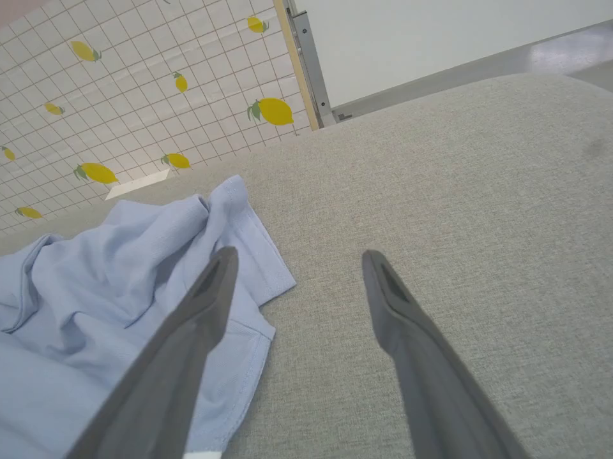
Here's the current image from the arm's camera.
1. I need to know which of the garment at <91, 299> and the white panel at <423, 39> is farther from the camera.
(1) the garment
(2) the white panel
(2)
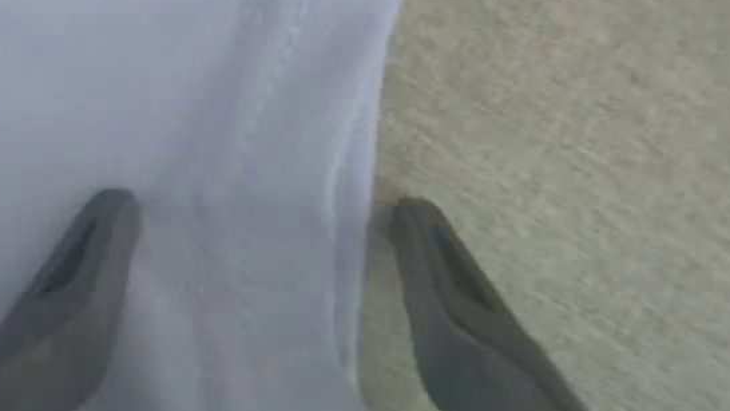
2. I need to know which of the point at <373, 336> and the point at <639, 400> is farther from the camera.
(1) the point at <639, 400>
(2) the point at <373, 336>
(1)
